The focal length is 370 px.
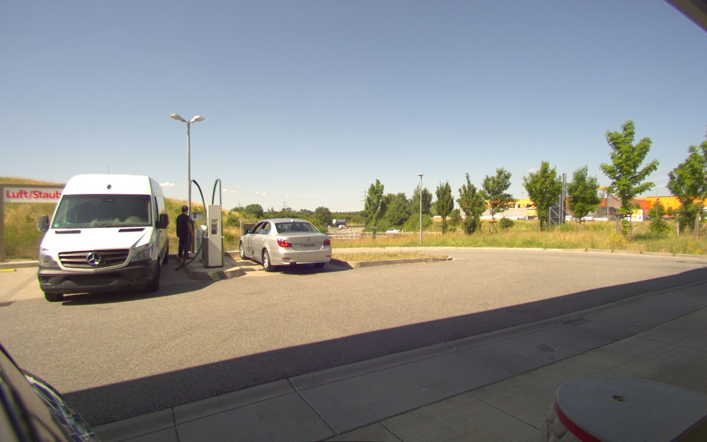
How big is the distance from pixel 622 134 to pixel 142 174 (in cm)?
2373

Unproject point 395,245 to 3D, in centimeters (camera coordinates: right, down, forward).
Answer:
(352, 182, 2711)

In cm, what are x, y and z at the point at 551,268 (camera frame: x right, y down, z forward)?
(581, 136, 1050)

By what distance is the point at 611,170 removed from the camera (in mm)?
20119

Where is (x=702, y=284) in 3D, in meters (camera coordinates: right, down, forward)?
(7.63, 1.35, 7.91)

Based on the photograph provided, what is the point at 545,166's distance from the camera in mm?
26670

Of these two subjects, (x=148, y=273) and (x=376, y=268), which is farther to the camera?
(x=376, y=268)

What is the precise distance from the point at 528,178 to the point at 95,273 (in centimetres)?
2700

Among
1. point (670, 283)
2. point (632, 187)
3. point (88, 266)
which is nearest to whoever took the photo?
point (88, 266)

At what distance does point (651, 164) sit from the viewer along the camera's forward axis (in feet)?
61.4

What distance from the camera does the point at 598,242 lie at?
17.3m

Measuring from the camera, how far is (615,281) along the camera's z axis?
8298mm

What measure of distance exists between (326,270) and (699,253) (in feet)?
47.1

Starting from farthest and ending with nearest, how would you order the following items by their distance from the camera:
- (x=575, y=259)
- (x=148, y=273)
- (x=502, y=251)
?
(x=502, y=251) → (x=575, y=259) → (x=148, y=273)

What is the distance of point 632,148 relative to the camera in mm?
18863

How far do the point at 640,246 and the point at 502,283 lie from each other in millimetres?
12263

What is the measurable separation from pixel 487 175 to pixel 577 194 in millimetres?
7237

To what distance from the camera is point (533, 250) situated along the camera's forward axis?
1845 cm

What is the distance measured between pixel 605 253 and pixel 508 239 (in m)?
6.55

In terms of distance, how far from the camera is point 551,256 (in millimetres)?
14280

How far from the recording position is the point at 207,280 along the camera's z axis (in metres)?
8.90

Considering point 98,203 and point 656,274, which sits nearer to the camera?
point 98,203

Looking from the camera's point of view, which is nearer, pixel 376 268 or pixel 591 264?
pixel 376 268
